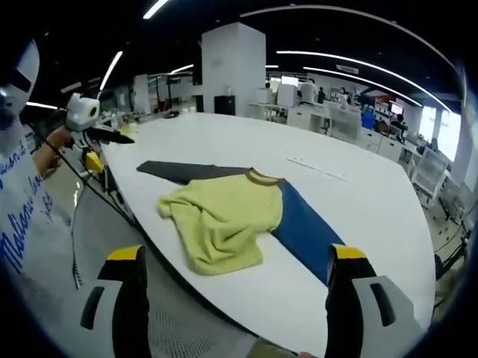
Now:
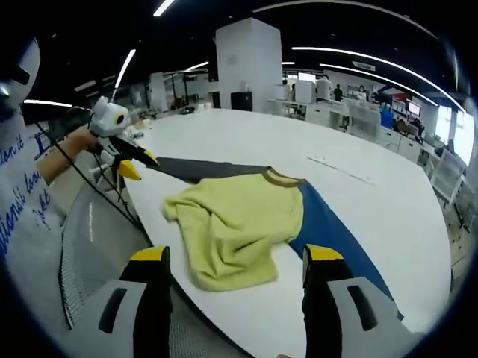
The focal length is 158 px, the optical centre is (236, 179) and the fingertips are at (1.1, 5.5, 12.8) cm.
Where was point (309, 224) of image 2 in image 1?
[288, 217]
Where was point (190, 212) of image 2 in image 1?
[183, 210]
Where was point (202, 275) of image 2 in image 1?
[198, 261]
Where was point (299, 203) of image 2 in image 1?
[278, 199]
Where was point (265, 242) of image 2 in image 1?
[249, 231]
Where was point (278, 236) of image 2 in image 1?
[261, 226]
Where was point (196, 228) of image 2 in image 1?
[189, 222]
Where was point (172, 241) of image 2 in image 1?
[168, 234]
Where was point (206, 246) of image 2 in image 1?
[200, 237]
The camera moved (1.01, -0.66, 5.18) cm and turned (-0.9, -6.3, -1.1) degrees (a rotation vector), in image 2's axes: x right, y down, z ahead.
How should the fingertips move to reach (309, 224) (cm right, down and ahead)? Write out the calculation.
In image 1: (288, 217)
Lens distortion: small
Without the rotation = (288, 217) rotated by (0.9, 6.3, 1.1) degrees = (307, 217)
Shift in y = 217 - 224 = -7 px, too small to triangulate
Estimated depth ≈ 29.5 cm
Right of the camera ≈ 15.1 cm
Down from the camera ≈ 9.5 cm
From the fingertips = (right, down, depth) - fingertips = (15.1, 9.5, 29.5) - (1.1, 5.5, 12.8) = (14.0, 4.0, 16.7) cm
Is that point where the fingertips would close? no
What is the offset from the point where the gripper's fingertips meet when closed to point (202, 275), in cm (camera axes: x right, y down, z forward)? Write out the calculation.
In image 1: (198, 261)
Lens distortion: too large to triangulate
Estimated depth ≈ 20.6 cm
Right of the camera ≈ -5.3 cm
Down from the camera ≈ 14.8 cm
From the fingertips = (right, down, depth) - fingertips = (-5.3, 14.8, 20.6) - (1.1, 5.5, 12.8) = (-6.4, 9.3, 7.8) cm
Is that point where the fingertips would close? no
